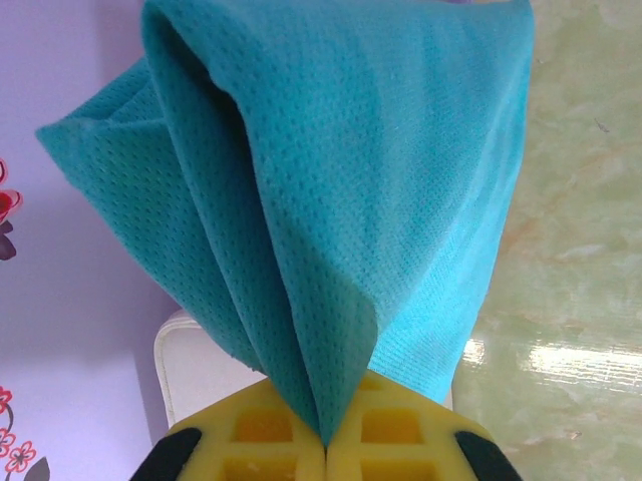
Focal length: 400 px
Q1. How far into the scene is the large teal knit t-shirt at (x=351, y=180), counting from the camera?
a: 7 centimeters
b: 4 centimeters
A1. a

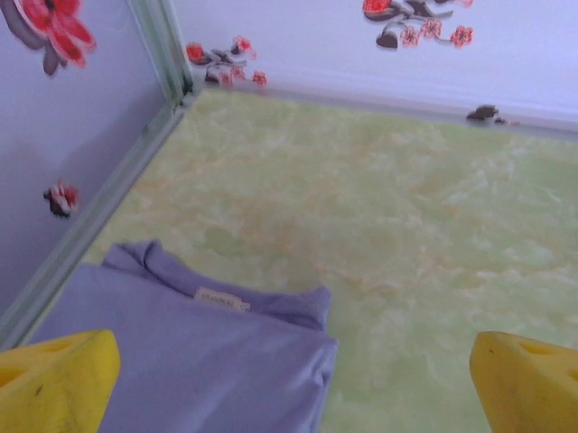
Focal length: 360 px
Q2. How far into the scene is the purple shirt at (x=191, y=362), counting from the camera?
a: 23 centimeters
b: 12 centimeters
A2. a

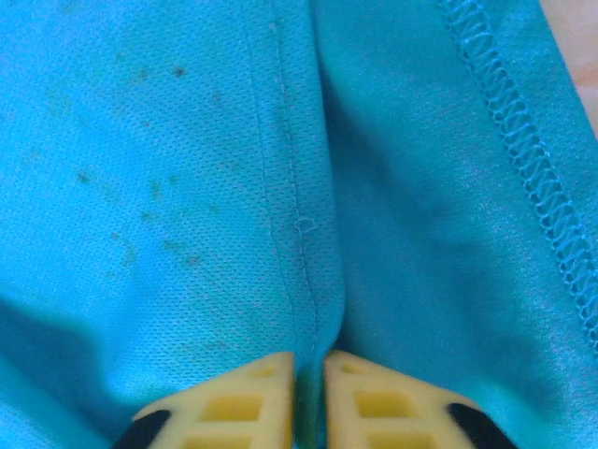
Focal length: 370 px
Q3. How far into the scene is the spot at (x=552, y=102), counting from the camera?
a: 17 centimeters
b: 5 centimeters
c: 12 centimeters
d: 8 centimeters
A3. d

